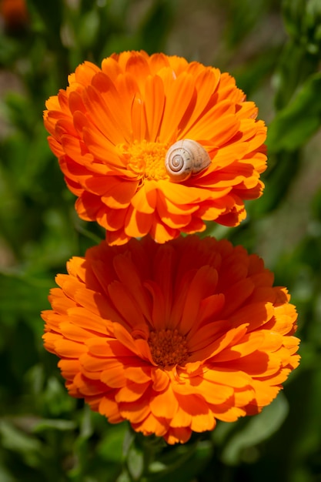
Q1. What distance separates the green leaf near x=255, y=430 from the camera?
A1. 0.294 metres

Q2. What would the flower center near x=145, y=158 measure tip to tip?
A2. 0.013 metres

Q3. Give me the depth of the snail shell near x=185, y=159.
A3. 0.213 metres

